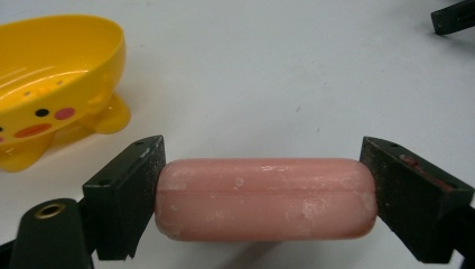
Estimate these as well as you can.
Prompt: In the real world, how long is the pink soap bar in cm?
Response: ~7.1cm.

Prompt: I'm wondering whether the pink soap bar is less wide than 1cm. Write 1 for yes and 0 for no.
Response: 0

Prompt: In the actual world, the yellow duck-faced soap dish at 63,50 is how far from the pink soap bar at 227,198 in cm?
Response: ~16.3cm.

